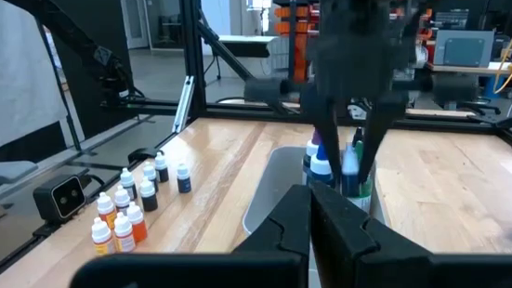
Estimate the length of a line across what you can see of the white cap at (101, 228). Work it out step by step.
Actual size: about 2.5 cm
Edges: (101, 219), (101, 242)
Size in pixels = 242 - 219 = 23 px
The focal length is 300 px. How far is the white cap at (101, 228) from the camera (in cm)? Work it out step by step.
Depth = focal length * actual size / size in pixels = 300 * 2.5 / 23 = 32.6 cm
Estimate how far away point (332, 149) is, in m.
0.261
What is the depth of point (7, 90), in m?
1.862
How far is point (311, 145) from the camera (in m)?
0.381
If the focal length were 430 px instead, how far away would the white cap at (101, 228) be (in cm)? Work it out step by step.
Depth = focal length * actual size / size in pixels = 430 * 2.5 / 23 = 46.7 cm
